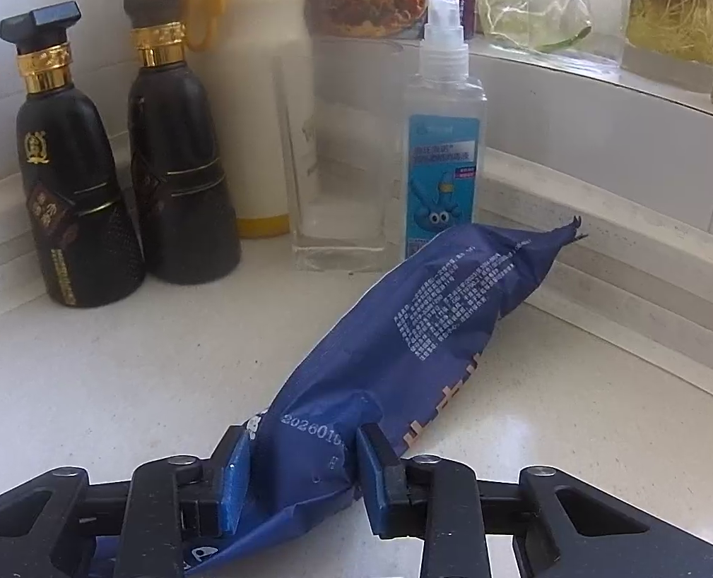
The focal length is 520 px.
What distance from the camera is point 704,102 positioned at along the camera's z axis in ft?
0.654

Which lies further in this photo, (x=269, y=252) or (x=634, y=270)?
(x=269, y=252)

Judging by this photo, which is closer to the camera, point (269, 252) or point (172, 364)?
point (172, 364)

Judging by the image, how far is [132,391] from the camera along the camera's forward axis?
202mm

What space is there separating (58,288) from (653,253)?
28.5 cm

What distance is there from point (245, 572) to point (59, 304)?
190 mm

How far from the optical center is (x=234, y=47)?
0.238 m

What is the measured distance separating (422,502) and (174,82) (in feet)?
0.691

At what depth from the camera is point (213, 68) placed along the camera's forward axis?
0.785ft

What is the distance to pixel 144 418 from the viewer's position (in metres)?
0.189

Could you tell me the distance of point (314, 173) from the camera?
0.960 ft

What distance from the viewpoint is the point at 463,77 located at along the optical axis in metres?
0.223

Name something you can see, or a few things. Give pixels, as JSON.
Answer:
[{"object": "blue wrapper", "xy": [394, 360]}]

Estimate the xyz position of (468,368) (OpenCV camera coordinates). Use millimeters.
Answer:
(41, 28, 191)

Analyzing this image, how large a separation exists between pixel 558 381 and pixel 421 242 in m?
0.093

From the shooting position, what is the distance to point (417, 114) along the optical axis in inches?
8.96

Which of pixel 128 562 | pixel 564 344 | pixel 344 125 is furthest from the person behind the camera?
pixel 344 125

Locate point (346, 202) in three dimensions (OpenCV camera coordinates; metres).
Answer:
(-0.005, -0.046, 0.286)
